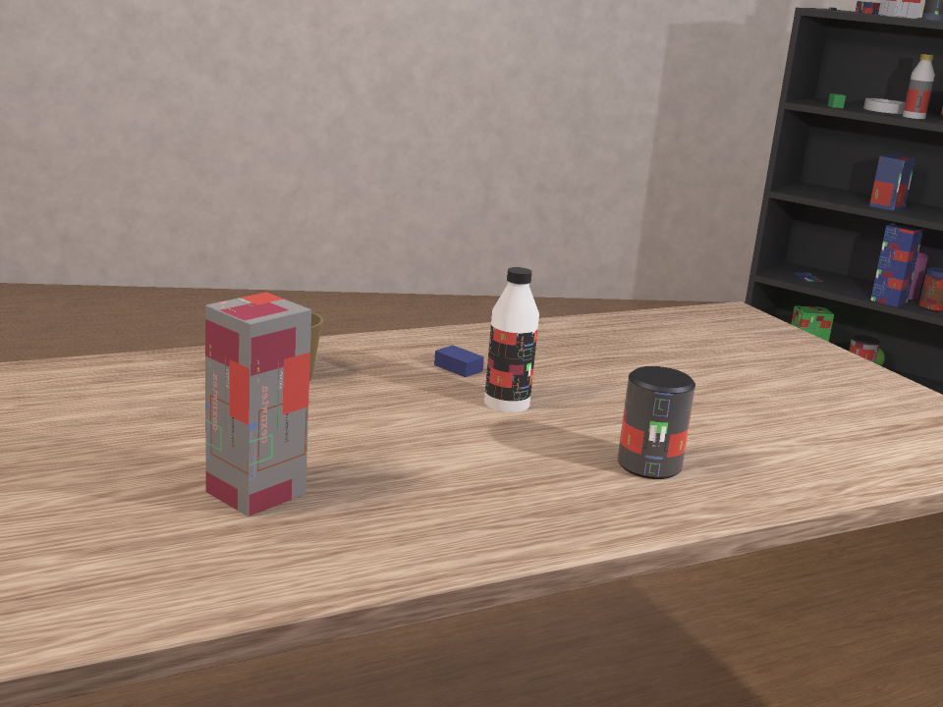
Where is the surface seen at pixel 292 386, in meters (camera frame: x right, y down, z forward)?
(-0.174, 0.032, 1.072)

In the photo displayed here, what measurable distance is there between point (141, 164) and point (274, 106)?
20.44 inches

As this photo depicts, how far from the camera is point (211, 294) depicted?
409.3cm

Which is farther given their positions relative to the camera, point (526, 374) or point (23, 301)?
point (23, 301)

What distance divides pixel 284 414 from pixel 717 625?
58.14 inches

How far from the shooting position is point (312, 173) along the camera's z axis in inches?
160.21

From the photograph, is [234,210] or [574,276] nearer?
[234,210]

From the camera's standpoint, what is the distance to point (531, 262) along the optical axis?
170.59 inches

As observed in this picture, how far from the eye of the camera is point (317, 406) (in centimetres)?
134.8

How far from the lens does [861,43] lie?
2960 mm

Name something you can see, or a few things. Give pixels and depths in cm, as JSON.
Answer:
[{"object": "can", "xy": [655, 421], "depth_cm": 120.2}, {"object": "box", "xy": [256, 401], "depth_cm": 104.2}]

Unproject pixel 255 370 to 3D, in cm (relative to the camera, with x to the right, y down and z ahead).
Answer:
(-20.1, 1.6, 103.0)

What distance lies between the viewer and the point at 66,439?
3.959 feet

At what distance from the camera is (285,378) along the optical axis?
1.062 meters

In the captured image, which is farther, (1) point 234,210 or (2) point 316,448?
(1) point 234,210

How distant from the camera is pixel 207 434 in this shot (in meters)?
1.093

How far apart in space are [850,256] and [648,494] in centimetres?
215.4

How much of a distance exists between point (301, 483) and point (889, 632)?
1.642 meters
